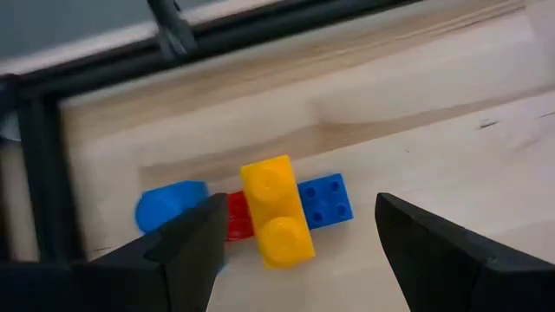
Distance from the claw tips to the black frame rail located at x=52, y=147 is estimated at 204 mm.
